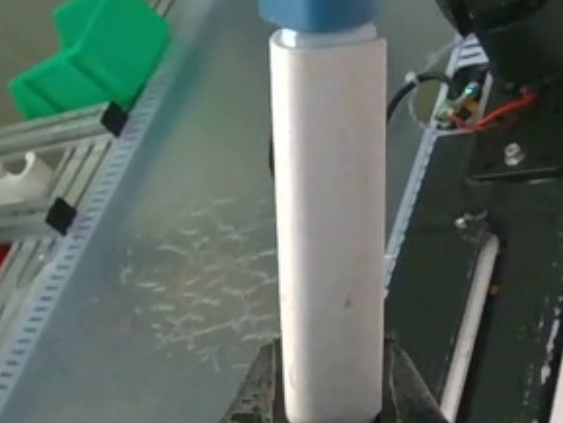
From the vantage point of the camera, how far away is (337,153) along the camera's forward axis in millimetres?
83

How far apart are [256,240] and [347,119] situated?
559 mm

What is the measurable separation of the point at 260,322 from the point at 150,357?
99 mm

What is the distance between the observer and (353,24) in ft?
0.257

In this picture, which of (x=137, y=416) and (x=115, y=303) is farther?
(x=115, y=303)

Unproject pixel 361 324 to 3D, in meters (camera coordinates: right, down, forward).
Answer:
(0.009, 0.013, 0.094)

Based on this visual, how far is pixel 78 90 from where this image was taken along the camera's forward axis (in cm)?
89.9

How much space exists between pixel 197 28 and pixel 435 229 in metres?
0.473

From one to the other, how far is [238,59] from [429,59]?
0.235 m

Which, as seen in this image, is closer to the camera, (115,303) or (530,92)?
(530,92)

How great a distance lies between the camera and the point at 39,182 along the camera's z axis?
2.929ft

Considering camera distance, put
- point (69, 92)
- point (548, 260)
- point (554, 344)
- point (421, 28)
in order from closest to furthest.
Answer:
1. point (554, 344)
2. point (548, 260)
3. point (421, 28)
4. point (69, 92)

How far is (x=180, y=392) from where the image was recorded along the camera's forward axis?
0.585m

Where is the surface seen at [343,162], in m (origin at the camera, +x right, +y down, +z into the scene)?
(0.006, -0.005, 0.084)

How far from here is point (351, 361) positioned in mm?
96

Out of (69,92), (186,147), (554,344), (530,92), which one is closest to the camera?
(554,344)

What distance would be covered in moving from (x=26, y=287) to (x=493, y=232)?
1.534 ft

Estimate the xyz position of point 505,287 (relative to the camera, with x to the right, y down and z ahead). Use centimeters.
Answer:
(13.2, 4.5, 48.2)

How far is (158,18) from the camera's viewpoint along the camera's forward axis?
928 mm

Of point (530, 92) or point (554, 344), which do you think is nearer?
point (554, 344)

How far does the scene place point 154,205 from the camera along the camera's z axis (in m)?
0.752

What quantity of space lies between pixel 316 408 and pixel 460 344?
390mm

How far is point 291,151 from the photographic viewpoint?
0.277 feet
